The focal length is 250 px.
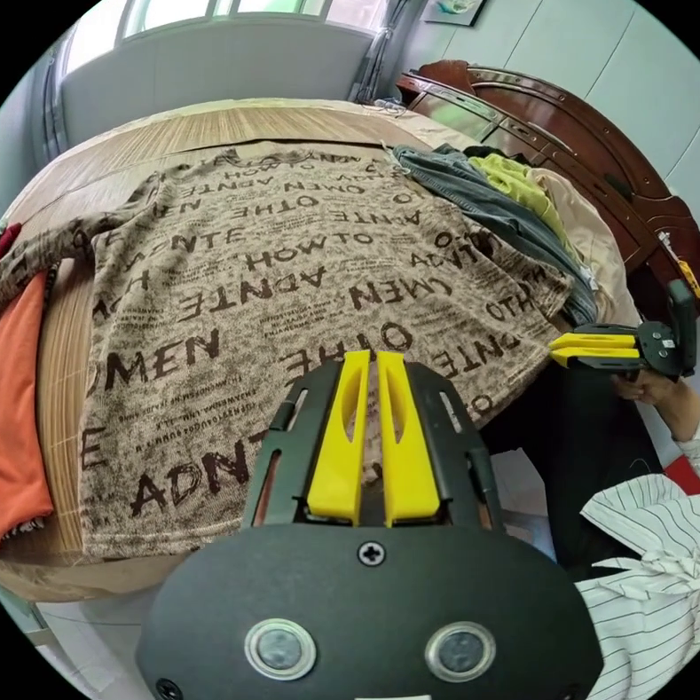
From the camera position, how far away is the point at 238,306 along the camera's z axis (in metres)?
0.265

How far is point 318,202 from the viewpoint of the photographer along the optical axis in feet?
1.298

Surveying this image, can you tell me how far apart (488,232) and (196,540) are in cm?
59.1

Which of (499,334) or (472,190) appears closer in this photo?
(499,334)

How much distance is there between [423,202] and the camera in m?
0.438

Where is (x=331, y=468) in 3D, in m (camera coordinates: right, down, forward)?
(-0.006, 0.035, 0.070)

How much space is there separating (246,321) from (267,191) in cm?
29.2

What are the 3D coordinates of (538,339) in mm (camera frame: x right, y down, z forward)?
(308, -21, 339)

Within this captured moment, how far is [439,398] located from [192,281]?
1.017 ft

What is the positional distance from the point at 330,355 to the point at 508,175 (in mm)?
680

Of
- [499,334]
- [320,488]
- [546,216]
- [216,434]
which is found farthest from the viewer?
[546,216]

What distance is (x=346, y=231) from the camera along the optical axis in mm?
369

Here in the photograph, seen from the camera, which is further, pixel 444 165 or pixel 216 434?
pixel 444 165

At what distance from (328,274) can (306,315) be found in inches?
2.78

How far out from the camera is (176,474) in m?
0.167

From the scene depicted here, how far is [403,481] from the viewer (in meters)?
0.066

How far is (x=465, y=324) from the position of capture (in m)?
0.310

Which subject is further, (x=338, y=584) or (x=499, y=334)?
(x=499, y=334)

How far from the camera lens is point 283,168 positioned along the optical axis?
0.442 m

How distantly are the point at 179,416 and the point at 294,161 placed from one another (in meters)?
0.550

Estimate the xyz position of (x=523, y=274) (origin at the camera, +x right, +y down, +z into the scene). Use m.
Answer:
(0.330, -0.150, 0.398)

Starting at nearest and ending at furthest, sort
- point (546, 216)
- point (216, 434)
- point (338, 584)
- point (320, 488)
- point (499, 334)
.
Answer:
point (338, 584)
point (320, 488)
point (216, 434)
point (499, 334)
point (546, 216)

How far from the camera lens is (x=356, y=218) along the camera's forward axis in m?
0.394
